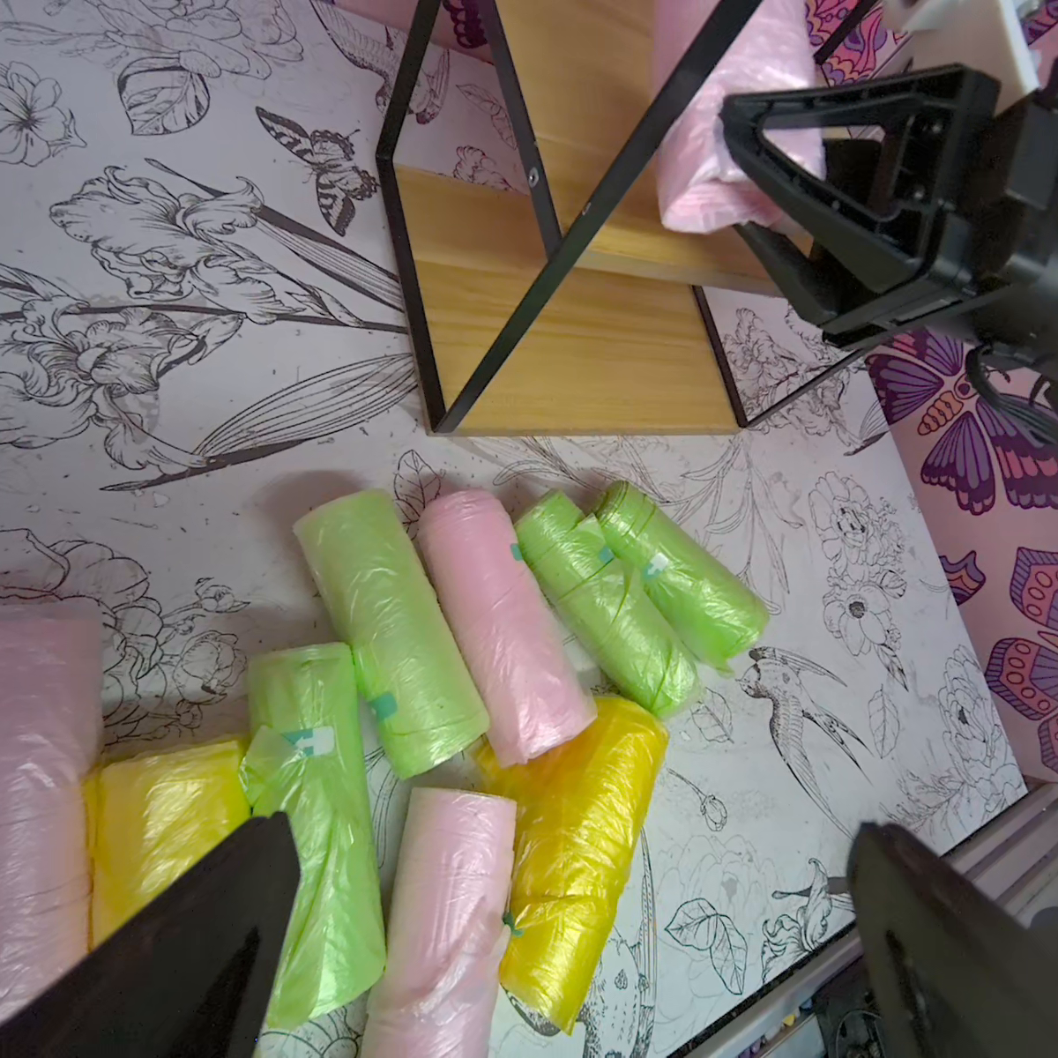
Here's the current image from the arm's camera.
> check: width of the pink roll at [502, 622] < 3 cm? (yes/no)
no
> Nearer to camera: the pink roll at [502, 622], or the lime green roll at [713, 611]?
the pink roll
> Determine the length of the pink roll at [502, 622].
14.0 cm
> What's the 3D distance the lime green roll at [713, 611] to the pink roll at [502, 622]?
15.3 cm
